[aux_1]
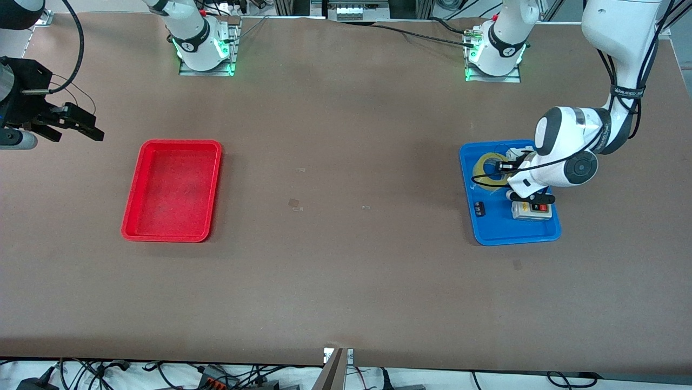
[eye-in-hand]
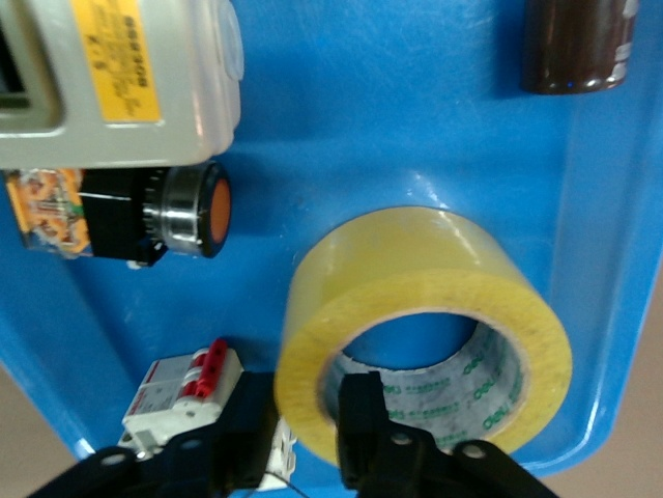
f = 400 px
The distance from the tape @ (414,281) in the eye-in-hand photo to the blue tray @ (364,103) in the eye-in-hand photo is 6.7 centimetres.
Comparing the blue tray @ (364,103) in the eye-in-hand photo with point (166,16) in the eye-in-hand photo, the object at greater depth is the blue tray @ (364,103) in the eye-in-hand photo.
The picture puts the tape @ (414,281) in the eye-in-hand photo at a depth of 12.7 centimetres.
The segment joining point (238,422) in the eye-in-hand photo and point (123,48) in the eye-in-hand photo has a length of 10.1 centimetres.
